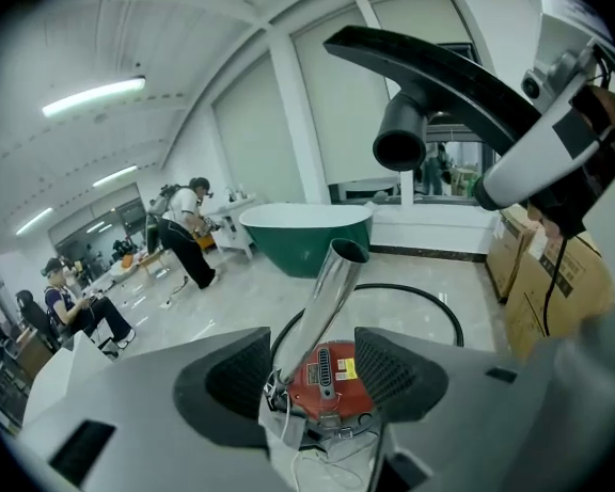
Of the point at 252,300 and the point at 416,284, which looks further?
the point at 252,300

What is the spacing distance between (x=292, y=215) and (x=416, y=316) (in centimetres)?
152.1

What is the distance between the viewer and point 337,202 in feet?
6.83

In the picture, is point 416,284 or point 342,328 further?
point 416,284

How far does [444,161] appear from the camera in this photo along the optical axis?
1.14 metres

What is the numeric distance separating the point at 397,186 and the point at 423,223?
2.422ft

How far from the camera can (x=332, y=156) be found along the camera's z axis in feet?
5.17

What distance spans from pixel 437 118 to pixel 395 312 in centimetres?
164.2

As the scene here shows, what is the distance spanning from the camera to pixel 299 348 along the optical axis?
0.620 ft

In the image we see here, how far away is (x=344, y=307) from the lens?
1079 millimetres

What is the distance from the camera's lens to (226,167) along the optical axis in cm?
249.8

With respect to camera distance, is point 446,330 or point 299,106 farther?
point 299,106

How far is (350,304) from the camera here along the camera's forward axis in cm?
109.1

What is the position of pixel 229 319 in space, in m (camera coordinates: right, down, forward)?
(-0.666, 0.619, 1.220)

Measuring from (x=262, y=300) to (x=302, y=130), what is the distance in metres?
1.69

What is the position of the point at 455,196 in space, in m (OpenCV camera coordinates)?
(1.481, -0.506, 1.231)

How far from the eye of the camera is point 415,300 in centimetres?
94.4

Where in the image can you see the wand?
[328,295]
